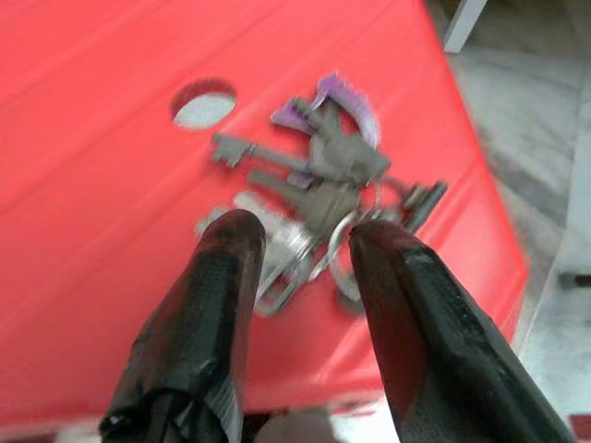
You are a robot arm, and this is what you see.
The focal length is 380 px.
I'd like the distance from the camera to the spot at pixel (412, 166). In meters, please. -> roughly 0.159 meters
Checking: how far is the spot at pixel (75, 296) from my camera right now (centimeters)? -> roughly 12.8 centimeters
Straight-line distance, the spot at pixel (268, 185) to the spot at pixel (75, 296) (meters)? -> roughly 0.079 meters
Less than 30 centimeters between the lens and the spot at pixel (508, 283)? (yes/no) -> yes
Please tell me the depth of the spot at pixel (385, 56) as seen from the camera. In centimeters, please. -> roughly 18.4 centimeters
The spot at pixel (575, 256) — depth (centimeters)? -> roughly 60.4 centimeters
